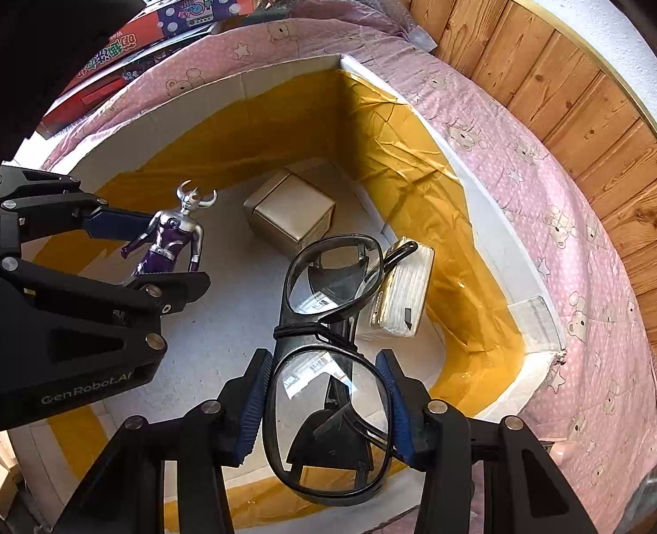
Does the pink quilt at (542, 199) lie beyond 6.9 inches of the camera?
Yes.

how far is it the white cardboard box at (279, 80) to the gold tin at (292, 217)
3.8 inches.

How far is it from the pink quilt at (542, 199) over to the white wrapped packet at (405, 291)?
12.5 inches.

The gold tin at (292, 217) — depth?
7.1 inches.

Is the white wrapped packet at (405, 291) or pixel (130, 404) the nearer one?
The white wrapped packet at (405, 291).

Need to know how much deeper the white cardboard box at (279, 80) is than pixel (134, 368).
3.4 inches.

